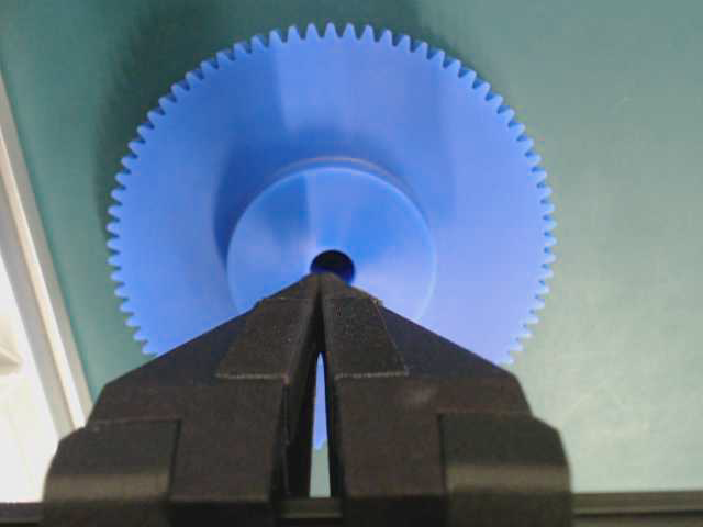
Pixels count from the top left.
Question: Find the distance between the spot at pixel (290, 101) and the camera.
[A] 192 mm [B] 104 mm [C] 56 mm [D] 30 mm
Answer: A

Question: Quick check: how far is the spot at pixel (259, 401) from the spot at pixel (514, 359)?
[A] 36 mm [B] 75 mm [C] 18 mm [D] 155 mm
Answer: D

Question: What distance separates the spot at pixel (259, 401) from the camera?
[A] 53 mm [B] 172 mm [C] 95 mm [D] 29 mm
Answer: C

